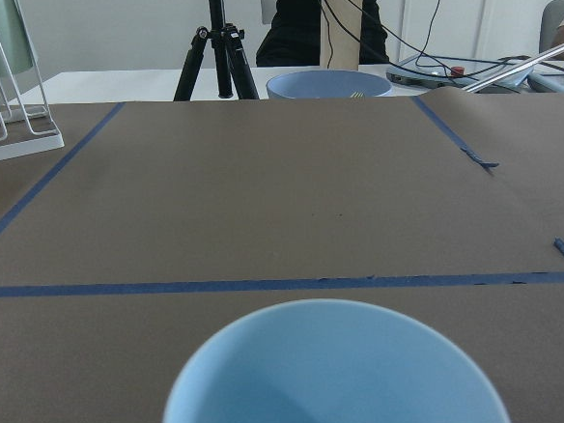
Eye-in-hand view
Relative to the camera, is the point at (80,113) farther off than the point at (440,297)?
Options: Yes | No
=> Yes
So how far away from us is the point at (509,319) in this picture?
Options: 17 inches | 10 inches | 6 inches
=> 10 inches
how far the point at (280,222) from the point at (80,113)
Options: 15 inches | 23 inches
=> 15 inches
In this picture, how far from the camera is the point at (4,375)?
Options: 33 inches | 17 inches | 9 inches
=> 9 inches
The point at (17,252) — depth?
Options: 12 inches | 8 inches
=> 12 inches
